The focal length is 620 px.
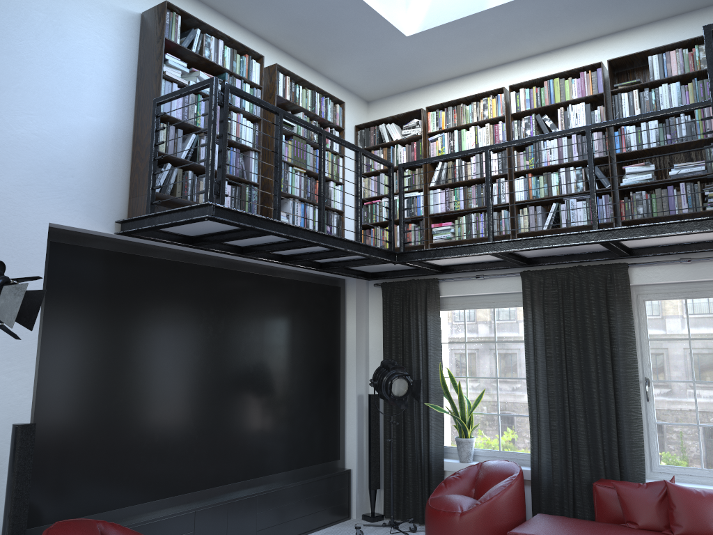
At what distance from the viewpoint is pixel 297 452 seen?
5757 mm

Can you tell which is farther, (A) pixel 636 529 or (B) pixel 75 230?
(A) pixel 636 529

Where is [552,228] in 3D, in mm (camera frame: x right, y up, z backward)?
(1731, 123, -5449)

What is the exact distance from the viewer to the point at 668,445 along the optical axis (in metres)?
5.07

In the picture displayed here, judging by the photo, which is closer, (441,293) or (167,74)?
(167,74)

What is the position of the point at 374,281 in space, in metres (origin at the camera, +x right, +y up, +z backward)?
(0.20, -0.42, -6.79)

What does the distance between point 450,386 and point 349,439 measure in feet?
3.88

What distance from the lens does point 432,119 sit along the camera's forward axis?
20.9 ft

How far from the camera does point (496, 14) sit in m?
5.38

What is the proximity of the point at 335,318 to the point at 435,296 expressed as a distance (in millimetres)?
1074

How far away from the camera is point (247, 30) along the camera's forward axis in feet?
18.5

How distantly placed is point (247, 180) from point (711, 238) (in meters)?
3.70

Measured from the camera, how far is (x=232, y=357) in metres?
5.21

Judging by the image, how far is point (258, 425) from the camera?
5.38m

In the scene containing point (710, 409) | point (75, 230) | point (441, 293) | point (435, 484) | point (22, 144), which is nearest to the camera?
point (22, 144)

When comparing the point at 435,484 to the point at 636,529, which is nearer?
the point at 636,529

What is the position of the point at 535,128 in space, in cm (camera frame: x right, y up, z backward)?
(166, 106, -572)

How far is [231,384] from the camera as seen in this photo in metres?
5.17

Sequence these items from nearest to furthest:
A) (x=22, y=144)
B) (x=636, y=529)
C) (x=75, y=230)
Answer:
1. (x=22, y=144)
2. (x=75, y=230)
3. (x=636, y=529)

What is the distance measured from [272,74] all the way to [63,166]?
2.11 metres

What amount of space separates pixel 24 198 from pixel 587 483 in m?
4.76

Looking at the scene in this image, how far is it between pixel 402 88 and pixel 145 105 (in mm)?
3238

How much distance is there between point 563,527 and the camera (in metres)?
4.50
